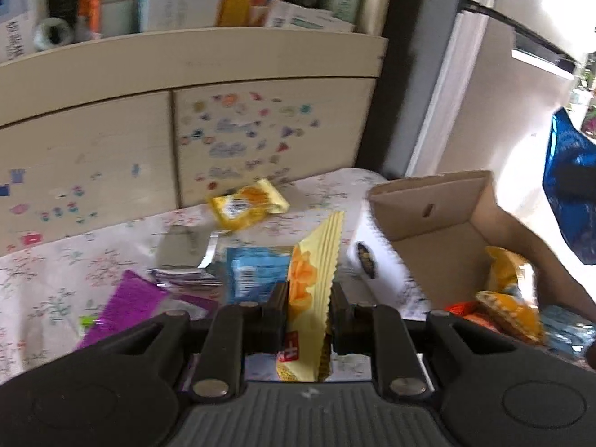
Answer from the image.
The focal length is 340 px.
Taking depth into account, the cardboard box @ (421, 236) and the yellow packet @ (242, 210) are 208 millimetres apart.
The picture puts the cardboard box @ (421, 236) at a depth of 374 millimetres.
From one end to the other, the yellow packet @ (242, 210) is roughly 81 millimetres.
